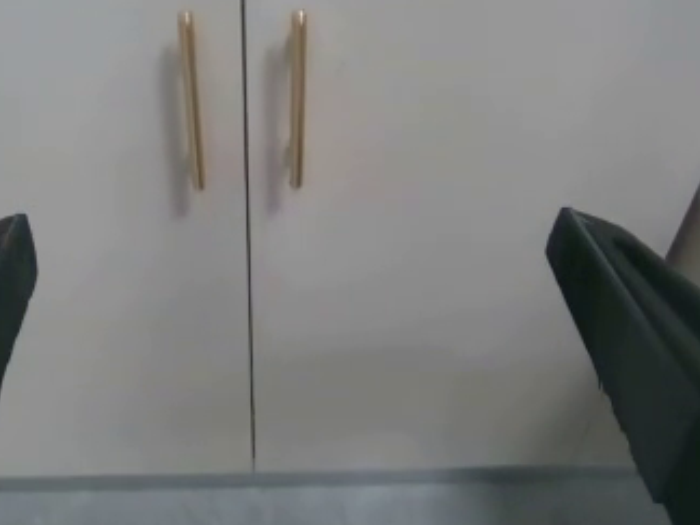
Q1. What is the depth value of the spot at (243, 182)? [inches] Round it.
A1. 24 inches

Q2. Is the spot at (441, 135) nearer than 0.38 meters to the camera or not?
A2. nope

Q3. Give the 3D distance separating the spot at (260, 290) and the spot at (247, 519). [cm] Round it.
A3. 41 centimeters

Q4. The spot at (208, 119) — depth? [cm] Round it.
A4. 57 centimeters

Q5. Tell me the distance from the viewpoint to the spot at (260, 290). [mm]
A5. 695 millimeters

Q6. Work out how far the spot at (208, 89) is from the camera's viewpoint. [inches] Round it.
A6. 22 inches

